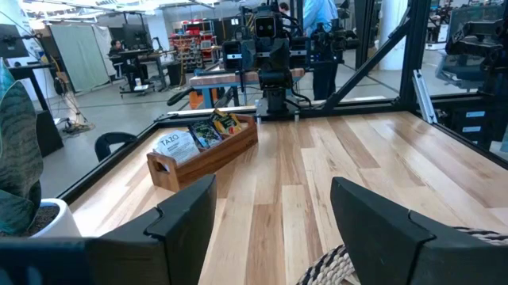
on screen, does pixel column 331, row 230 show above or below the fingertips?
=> below
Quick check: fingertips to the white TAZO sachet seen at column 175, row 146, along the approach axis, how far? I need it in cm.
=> around 33 centimetres
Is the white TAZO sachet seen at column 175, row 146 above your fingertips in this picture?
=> yes
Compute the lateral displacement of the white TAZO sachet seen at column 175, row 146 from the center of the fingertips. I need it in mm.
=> 153 millimetres left
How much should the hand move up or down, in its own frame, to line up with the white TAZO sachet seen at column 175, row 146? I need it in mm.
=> 102 millimetres down
